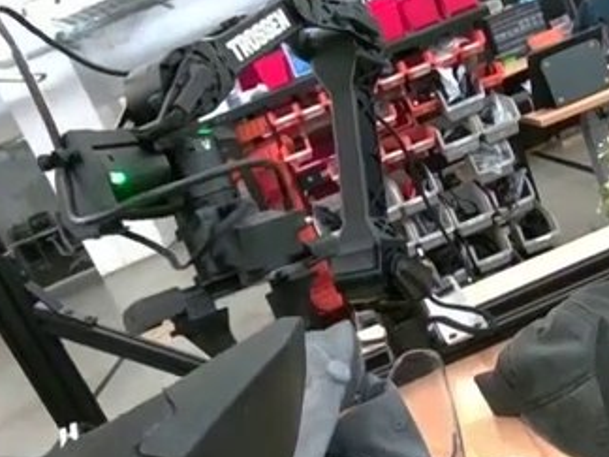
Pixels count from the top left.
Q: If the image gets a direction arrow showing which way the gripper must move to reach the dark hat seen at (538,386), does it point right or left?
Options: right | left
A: right
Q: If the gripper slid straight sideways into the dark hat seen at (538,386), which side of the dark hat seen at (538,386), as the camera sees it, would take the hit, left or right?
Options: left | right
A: left
